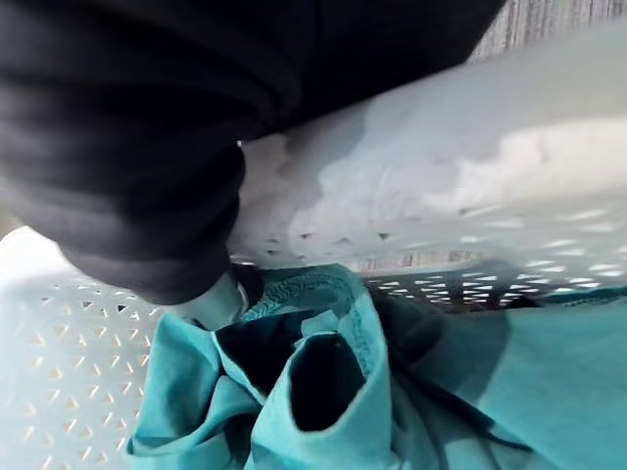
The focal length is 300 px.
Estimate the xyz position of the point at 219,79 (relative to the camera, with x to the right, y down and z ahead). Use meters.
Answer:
(-0.012, -0.024, 0.042)

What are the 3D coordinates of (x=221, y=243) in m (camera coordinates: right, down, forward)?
(-0.020, -0.001, 0.073)

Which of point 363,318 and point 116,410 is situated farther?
point 116,410

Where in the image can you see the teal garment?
[392, 392]

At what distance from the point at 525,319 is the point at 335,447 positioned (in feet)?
0.29

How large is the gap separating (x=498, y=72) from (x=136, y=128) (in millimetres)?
57

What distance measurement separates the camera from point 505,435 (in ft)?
0.34

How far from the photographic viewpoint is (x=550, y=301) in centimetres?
13.5

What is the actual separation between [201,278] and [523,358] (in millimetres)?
115

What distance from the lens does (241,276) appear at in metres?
0.10

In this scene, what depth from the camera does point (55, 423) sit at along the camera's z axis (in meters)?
0.15

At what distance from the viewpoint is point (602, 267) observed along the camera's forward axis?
8.9 cm

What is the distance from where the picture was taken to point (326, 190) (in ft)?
0.21

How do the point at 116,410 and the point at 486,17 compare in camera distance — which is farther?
the point at 116,410

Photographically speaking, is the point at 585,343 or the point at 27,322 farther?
the point at 27,322

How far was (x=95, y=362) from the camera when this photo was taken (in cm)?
16.1

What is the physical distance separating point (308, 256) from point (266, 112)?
43 mm

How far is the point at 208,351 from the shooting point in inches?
5.61
